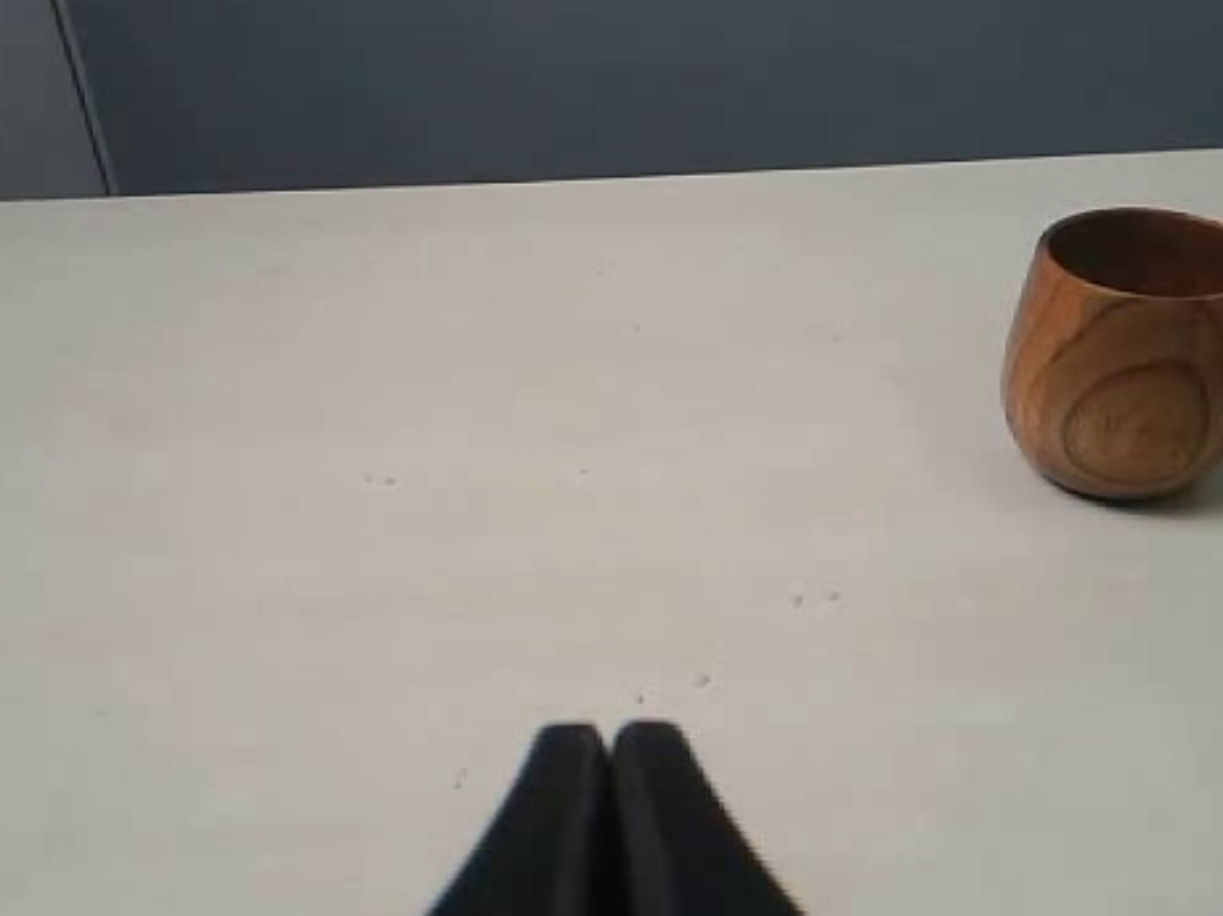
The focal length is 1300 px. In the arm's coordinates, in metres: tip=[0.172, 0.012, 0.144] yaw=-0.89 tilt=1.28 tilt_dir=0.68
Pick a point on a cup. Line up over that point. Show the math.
Cup: at (1136, 335)
Where the gripper would land: below the image
Offset right in the image ≈ 0.158 m
Offset up in the image ≈ 0.254 m
Image right, in the arm's axes = (cos(yaw), sin(yaw)) = (cos(-0.89), sin(-0.89)) = (0.629, -0.777)
Image up, in the arm's axes = (-sin(yaw), cos(yaw)) = (0.777, 0.629)
Move = offset right * image right + offset up * image up = 0.158 * (0.629, -0.777) + 0.254 * (0.777, 0.629) = (0.297, 0.037) m
Goal = tip + move = (0.172, 0.012) + (0.297, 0.037) = (0.469, 0.049) m
Length of the move = sqrt(0.297^2 + 0.037^2) = 0.299 m
Lined up to begin with (within 0.02 m)? 0.299 >= 0.02, so no
